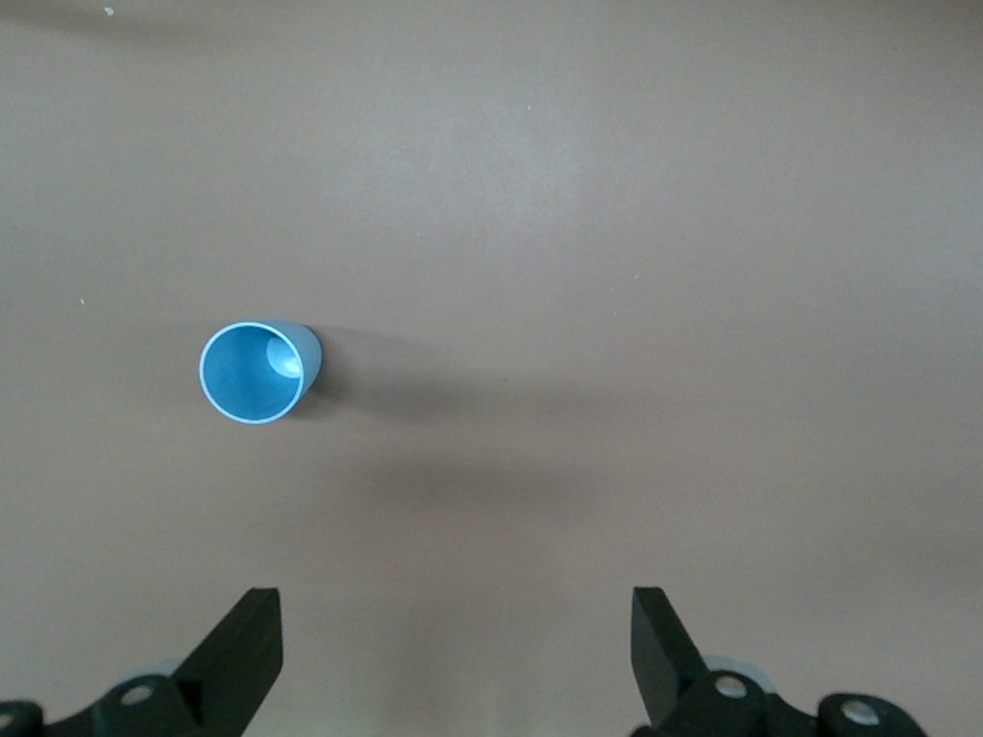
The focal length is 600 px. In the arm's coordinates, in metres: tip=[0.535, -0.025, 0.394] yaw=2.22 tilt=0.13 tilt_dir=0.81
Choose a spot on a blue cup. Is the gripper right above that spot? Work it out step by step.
Blue cup: pixel (257, 367)
Where the gripper would land: (475, 348)
Offset right in the picture ≈ -0.195 m
Offset up in the picture ≈ -0.009 m
Picture right, in the arm's axes = (cos(yaw), sin(yaw)) = (cos(2.22), sin(2.22)) = (-0.605, 0.797)
Picture up, in the arm's axes = (-sin(yaw), cos(yaw)) = (-0.797, -0.605)
Move = offset right × picture right + offset up × picture up = -0.195 × (-0.605, 0.797) + (-0.009) × (-0.797, -0.605) = (0.125, -0.150) m
Goal = tip + move = (0.535, -0.025) + (0.125, -0.150) = (0.660, -0.175) m
Length of the move = √(0.125² + (-0.150)²) = 0.195 m
Lined up (within 0.02 m)? 0.195 ≥ 0.02, so no
